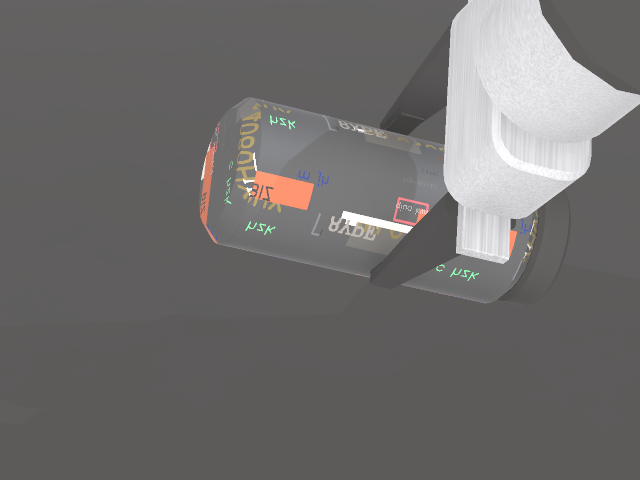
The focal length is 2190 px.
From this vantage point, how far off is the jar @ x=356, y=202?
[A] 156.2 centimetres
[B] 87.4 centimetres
B
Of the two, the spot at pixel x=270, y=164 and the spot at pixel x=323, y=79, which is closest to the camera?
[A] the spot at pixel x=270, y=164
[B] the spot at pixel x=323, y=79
A
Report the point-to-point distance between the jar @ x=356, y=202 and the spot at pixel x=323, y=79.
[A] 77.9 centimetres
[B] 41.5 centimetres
B
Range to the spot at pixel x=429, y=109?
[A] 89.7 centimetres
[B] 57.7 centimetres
A
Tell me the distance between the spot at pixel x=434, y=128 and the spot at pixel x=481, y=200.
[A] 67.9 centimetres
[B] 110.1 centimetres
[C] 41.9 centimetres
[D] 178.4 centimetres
C
